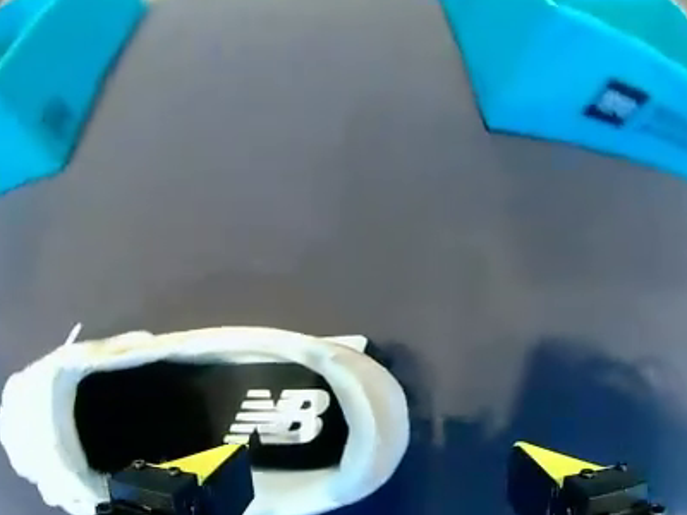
The z-distance from the camera to the spot at pixel (617, 296) is 0.242 m.
The vector from the spot at pixel (425, 24) to the spot at pixel (200, 239) has a length of 0.336 m.
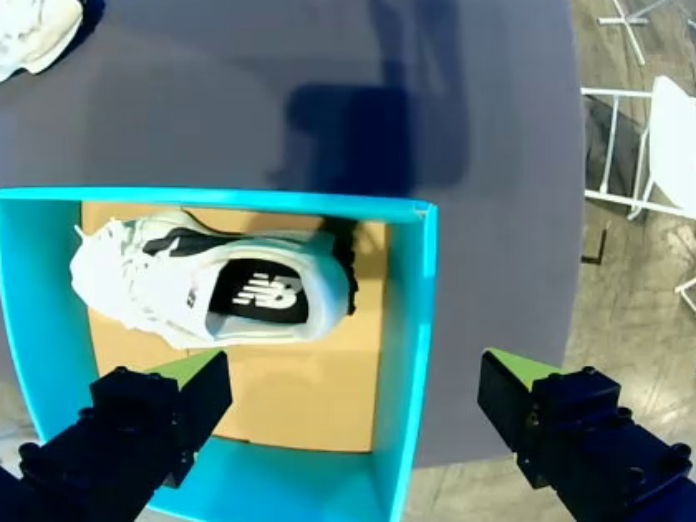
The z-distance from the camera to the brown cardboard liner seen at (312, 396) is 0.365 m.
The vector from the spot at pixel (579, 241) to the brown cardboard liner seen at (312, 396) has a length of 0.356 m.
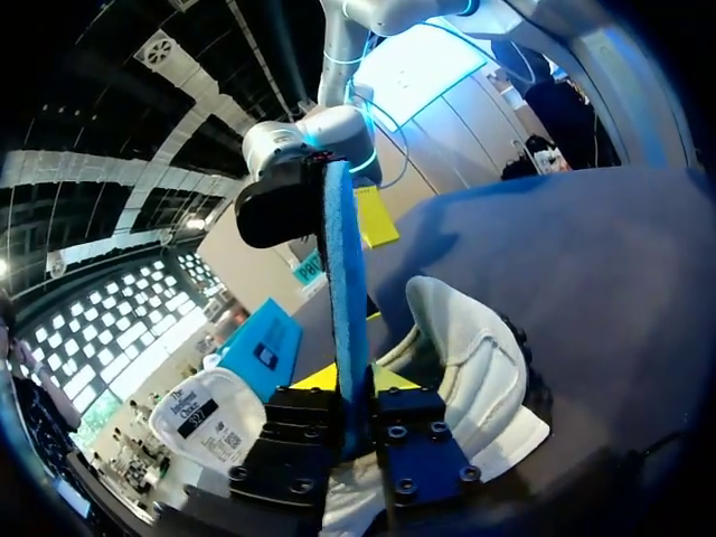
The z-distance from the camera to the shoe seen at (474, 369) is 0.084 m.
The vector from the shoe seen at (474, 369) to the spot at pixel (232, 93) has a length of 6.113 m.
